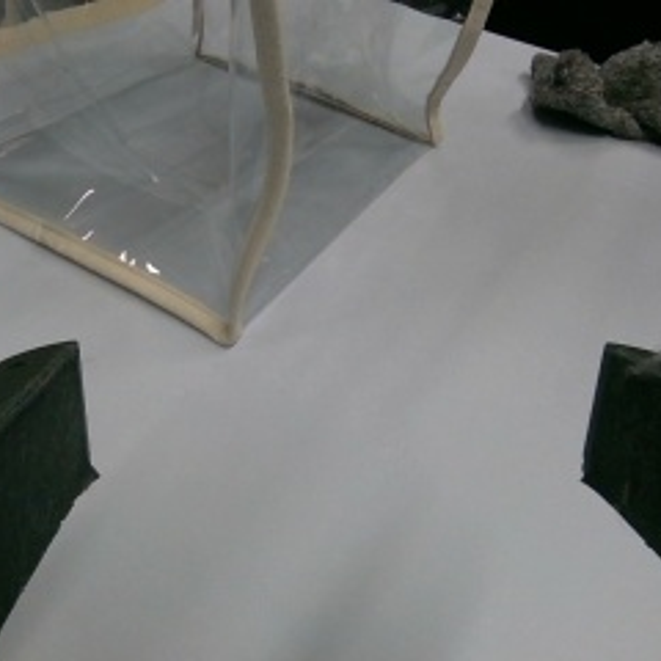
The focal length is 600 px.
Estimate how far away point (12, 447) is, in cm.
7.2
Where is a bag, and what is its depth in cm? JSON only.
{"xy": [174, 133], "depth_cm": 38.6}
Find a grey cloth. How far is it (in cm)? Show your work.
Location: (654, 95)
Opposite edges: (626, 135), (647, 41)
Size in the image = sqrt((647 - 626)^2 + (135 - 41)^2) = 96 px
Real size: about 7.6 cm
Distance = focal length * real size / size in the image = 600 * 7.6 / 96 = 47.5 cm
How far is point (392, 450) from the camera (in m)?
0.242
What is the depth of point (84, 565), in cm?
19.4
